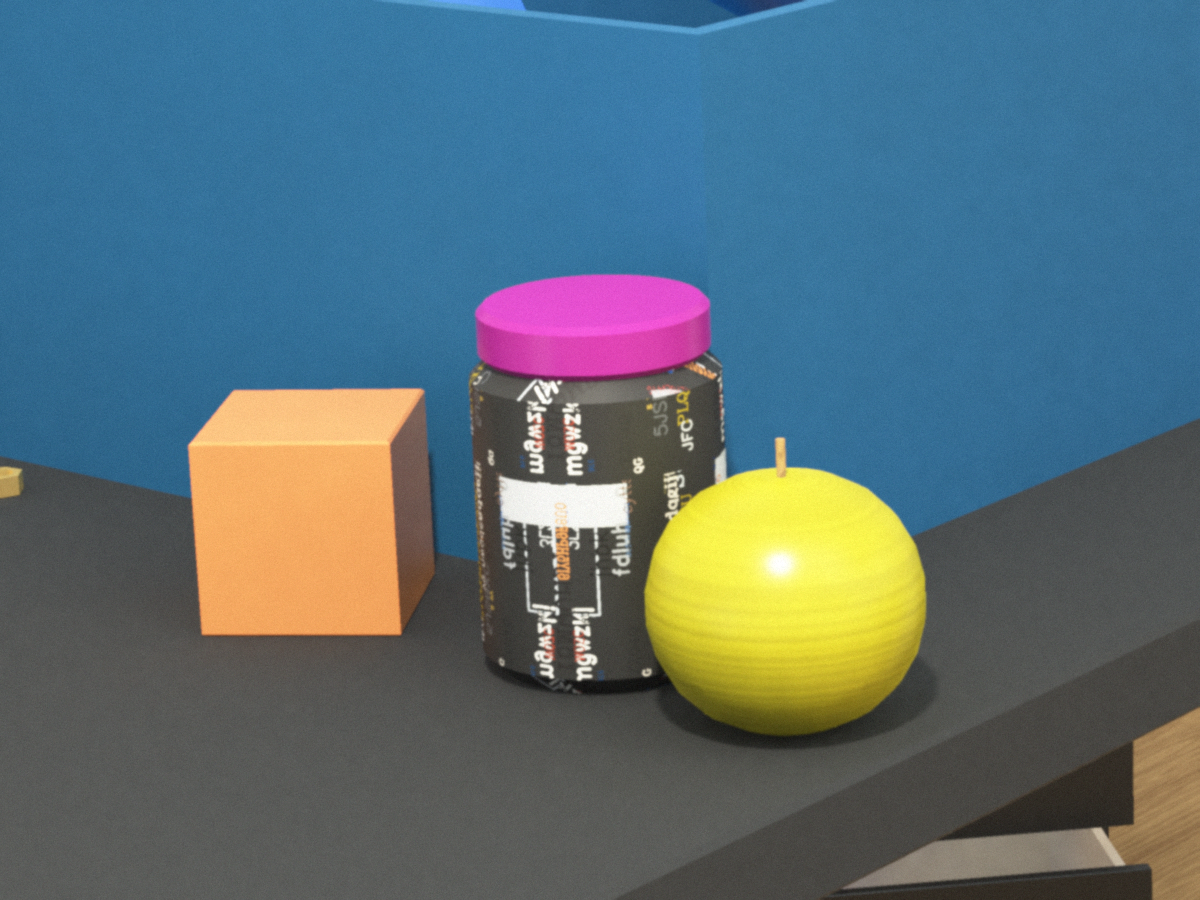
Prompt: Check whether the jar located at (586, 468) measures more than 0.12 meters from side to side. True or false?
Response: false

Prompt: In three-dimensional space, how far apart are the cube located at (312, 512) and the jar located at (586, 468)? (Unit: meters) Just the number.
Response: 0.108

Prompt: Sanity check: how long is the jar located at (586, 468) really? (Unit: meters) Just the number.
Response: 0.118

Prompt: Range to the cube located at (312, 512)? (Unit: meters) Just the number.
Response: 1.191

